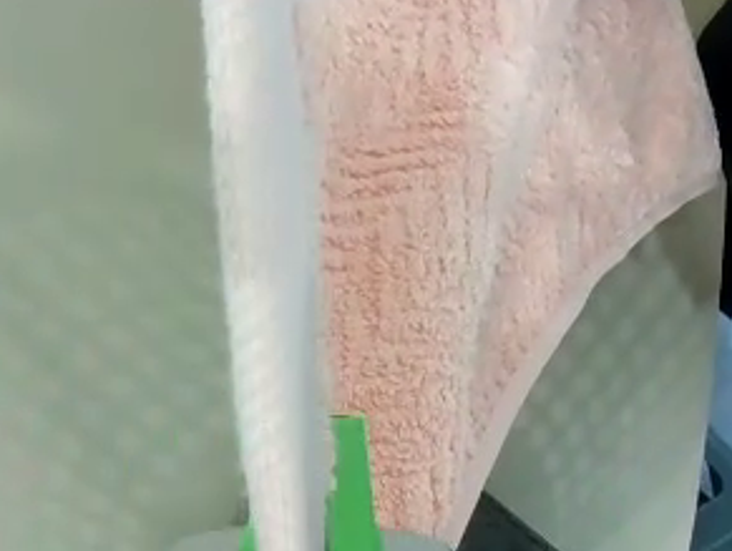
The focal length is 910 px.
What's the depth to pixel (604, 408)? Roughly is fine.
0.53 m from the camera.
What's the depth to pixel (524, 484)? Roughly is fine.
0.53 m from the camera.
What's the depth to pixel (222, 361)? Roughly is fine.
0.47 m from the camera.
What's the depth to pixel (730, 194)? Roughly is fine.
0.51 m from the camera.
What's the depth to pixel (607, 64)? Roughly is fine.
0.40 m from the camera.
